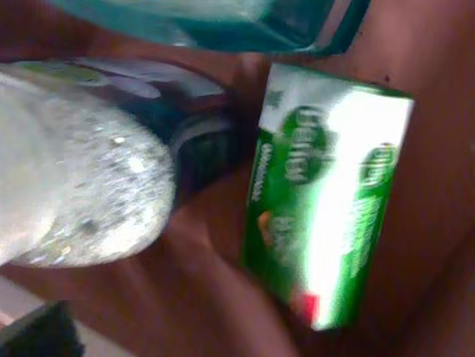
[request] The green-and-white Dettol pack width (inches)?
[reply] That'd be about 2.0 inches.
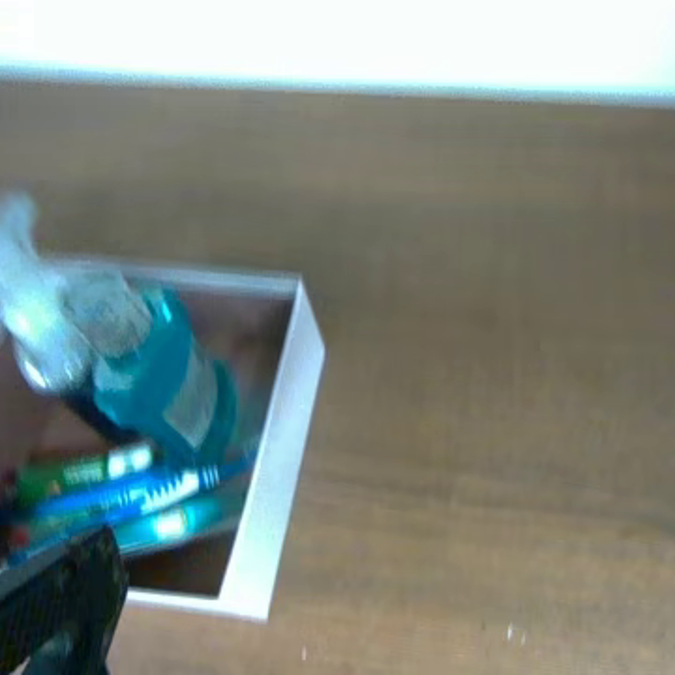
[request] The teal bottle near 164,385 width (inches)?
[reply] That'd be about 2.5 inches.
